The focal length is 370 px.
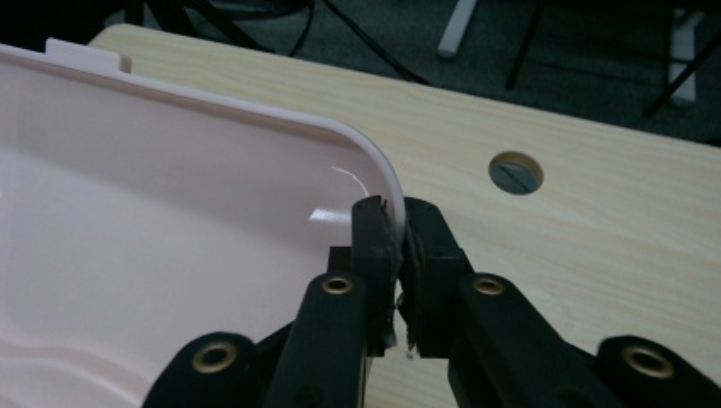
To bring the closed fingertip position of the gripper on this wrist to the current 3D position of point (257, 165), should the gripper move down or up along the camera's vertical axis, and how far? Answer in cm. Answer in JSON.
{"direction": "up", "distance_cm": 2.3}

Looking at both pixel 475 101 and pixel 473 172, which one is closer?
pixel 473 172

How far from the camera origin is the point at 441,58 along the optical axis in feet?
4.48

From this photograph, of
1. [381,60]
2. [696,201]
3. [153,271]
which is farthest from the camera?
[381,60]

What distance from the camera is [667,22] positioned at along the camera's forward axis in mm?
1367

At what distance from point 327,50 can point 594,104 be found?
96.0 cm

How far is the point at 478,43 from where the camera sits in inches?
54.90

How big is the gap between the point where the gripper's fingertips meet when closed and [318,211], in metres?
0.05

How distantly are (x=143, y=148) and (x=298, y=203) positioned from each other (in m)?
0.09

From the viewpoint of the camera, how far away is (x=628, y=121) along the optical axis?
1174 millimetres

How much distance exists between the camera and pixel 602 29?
4.547 ft

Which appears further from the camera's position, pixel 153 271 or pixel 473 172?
pixel 473 172

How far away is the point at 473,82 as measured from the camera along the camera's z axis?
1.30 meters

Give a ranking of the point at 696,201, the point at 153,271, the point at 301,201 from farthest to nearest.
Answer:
the point at 696,201
the point at 153,271
the point at 301,201

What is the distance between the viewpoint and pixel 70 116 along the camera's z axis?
0.19 metres

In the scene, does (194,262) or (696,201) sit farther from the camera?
(696,201)

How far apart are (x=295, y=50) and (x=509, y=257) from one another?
133.4 centimetres

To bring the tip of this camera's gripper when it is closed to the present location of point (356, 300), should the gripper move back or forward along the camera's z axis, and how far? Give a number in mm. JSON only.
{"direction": "back", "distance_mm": 45}

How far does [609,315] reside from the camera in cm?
27.9

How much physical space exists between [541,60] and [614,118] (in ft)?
1.07

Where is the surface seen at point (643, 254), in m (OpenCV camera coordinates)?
(0.233, 0.042, 0.301)

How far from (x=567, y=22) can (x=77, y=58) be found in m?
1.68

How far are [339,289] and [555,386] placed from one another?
3.8 centimetres

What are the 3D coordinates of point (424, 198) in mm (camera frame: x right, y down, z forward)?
(59, -5, 340)

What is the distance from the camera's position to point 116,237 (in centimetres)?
19.0

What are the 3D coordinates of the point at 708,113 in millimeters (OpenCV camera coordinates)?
(1111, -288, 1173)

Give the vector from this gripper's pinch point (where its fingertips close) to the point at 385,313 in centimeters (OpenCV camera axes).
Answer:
(-0.3, 1.7, -3.4)
